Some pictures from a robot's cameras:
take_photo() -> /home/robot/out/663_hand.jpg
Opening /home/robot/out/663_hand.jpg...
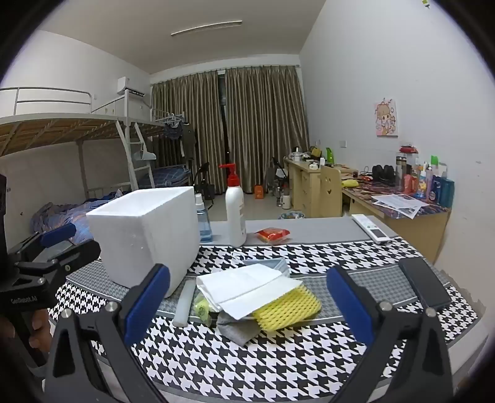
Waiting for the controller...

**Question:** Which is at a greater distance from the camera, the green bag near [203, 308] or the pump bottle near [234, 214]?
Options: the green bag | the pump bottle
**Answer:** the pump bottle

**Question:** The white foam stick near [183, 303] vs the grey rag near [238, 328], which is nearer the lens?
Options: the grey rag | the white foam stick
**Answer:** the grey rag

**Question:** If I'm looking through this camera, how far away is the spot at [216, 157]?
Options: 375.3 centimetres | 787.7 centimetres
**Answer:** 375.3 centimetres

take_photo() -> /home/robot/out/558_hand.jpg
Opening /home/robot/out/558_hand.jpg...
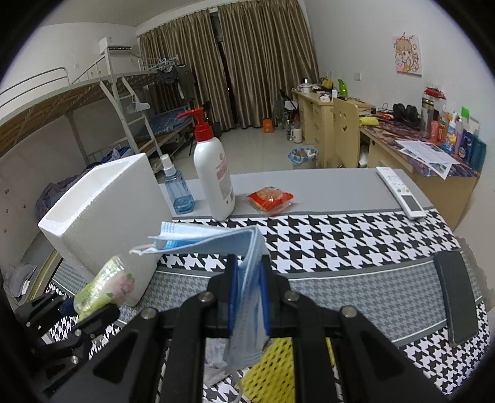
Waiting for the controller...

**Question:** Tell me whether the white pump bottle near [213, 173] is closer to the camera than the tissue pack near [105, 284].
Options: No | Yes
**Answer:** No

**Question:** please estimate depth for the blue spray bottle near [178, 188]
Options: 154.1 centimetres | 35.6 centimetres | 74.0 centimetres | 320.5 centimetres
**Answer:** 35.6 centimetres

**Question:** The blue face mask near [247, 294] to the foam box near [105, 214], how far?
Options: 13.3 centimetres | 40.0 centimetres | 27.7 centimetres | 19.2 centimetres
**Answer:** 19.2 centimetres

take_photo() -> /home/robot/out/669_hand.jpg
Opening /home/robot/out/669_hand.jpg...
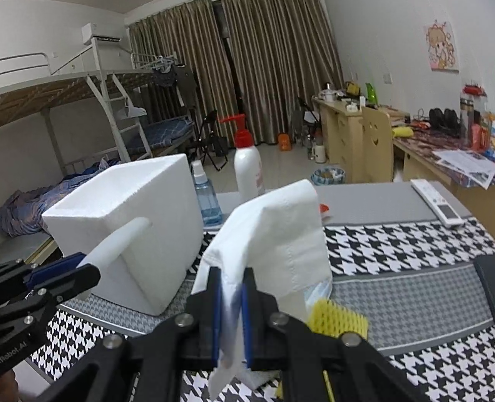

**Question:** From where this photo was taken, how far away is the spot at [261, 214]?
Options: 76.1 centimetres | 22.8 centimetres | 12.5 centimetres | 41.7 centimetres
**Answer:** 12.5 centimetres

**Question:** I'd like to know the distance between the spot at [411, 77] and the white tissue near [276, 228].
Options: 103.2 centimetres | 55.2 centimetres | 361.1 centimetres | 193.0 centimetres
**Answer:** 193.0 centimetres

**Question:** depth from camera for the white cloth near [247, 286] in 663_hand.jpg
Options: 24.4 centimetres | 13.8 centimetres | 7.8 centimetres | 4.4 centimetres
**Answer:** 24.4 centimetres

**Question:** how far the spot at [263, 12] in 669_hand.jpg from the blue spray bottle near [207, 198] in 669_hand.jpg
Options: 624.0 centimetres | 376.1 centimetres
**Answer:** 376.1 centimetres

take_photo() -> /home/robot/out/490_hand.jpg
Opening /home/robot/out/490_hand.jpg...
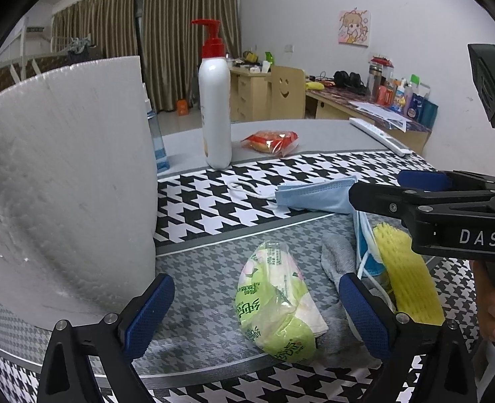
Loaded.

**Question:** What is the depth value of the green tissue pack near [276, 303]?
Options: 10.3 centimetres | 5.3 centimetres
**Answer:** 10.3 centimetres

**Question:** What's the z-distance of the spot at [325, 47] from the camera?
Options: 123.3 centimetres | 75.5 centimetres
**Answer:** 123.3 centimetres

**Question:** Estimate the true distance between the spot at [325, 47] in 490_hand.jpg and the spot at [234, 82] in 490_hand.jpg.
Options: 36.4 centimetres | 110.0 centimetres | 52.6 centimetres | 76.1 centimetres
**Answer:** 110.0 centimetres

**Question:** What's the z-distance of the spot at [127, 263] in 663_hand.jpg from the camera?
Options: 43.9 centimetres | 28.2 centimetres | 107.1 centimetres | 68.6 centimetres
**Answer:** 28.2 centimetres

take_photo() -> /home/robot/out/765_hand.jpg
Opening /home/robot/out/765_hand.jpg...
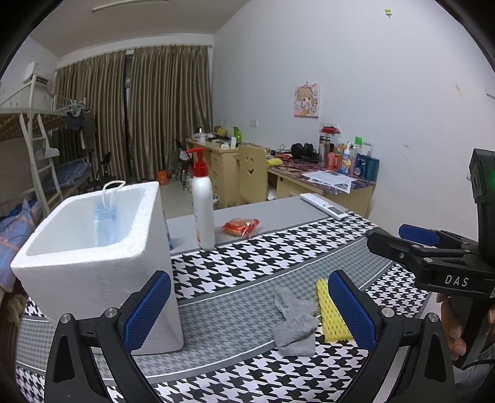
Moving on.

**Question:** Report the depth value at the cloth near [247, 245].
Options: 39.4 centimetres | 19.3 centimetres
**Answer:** 39.4 centimetres

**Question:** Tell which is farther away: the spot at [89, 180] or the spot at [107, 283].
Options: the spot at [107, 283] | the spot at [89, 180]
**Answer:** the spot at [89, 180]

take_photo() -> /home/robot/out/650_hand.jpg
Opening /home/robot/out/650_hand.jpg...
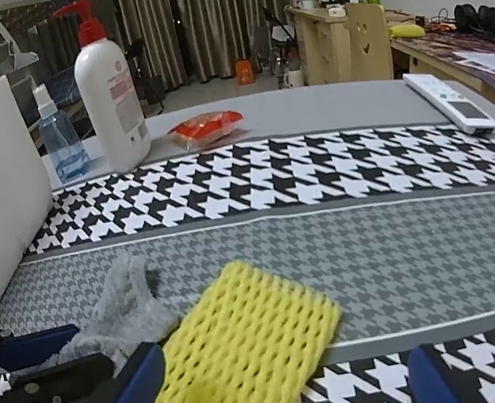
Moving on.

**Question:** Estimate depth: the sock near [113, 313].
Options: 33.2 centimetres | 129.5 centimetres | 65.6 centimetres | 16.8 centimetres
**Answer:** 16.8 centimetres

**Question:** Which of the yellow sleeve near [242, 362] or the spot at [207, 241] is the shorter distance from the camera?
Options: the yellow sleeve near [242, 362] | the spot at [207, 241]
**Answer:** the yellow sleeve near [242, 362]

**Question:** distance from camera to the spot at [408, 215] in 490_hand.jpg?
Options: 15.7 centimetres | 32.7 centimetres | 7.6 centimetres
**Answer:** 7.6 centimetres

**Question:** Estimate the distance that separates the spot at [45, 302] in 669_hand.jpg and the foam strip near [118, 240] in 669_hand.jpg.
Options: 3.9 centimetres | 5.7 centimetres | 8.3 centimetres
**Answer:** 8.3 centimetres

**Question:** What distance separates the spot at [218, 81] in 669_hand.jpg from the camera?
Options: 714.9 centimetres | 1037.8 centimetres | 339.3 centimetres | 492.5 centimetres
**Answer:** 339.3 centimetres

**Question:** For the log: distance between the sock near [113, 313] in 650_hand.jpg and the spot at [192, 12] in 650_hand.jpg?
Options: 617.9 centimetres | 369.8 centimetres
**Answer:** 369.8 centimetres

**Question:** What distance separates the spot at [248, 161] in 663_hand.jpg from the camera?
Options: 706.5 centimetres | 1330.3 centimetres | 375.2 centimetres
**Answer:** 375.2 centimetres

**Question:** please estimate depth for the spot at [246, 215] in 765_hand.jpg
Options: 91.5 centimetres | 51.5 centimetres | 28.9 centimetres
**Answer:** 51.5 centimetres

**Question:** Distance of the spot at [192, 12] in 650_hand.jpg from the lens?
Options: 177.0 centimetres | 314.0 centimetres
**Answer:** 314.0 centimetres

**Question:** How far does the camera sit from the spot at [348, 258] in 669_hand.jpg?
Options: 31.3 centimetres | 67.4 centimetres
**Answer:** 31.3 centimetres

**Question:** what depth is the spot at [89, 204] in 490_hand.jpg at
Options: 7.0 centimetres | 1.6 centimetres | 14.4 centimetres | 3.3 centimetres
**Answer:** 7.0 centimetres

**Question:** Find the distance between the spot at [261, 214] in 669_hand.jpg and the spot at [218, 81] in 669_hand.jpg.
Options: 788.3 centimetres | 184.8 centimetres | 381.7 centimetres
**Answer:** 381.7 centimetres

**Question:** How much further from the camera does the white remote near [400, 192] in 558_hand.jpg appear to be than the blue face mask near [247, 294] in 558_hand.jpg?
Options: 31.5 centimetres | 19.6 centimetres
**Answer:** 19.6 centimetres

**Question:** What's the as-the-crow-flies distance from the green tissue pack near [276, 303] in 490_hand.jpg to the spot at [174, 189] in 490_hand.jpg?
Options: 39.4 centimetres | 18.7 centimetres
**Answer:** 18.7 centimetres

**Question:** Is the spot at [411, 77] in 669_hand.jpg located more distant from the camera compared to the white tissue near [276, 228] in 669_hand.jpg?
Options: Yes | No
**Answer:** Yes

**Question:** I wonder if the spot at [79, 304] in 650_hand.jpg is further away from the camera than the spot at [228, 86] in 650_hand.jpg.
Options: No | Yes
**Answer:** No

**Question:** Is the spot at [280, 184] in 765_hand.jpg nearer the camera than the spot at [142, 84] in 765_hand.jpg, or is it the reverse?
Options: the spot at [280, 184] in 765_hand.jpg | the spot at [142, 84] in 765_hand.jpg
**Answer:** the spot at [280, 184] in 765_hand.jpg

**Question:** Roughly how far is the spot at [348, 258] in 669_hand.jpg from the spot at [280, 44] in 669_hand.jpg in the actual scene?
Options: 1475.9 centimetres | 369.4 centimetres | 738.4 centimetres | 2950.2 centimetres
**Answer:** 369.4 centimetres

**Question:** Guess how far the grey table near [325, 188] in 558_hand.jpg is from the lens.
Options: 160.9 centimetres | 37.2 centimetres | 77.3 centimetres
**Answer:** 37.2 centimetres

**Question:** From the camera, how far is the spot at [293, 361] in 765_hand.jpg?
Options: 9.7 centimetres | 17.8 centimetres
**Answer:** 17.8 centimetres

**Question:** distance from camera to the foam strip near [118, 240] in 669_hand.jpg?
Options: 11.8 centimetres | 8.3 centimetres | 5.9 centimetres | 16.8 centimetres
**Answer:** 16.8 centimetres

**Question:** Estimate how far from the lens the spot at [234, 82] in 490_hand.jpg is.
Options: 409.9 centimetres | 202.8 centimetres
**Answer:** 202.8 centimetres

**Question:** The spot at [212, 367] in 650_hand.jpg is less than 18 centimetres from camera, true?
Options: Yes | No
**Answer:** Yes

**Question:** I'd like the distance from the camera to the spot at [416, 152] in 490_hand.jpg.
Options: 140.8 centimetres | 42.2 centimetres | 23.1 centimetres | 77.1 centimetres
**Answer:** 77.1 centimetres

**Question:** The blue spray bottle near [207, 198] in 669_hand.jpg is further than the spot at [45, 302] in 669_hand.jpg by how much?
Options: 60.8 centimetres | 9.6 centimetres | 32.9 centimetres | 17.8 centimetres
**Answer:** 32.9 centimetres

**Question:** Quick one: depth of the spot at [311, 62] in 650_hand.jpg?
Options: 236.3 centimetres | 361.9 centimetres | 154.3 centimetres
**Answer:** 236.3 centimetres

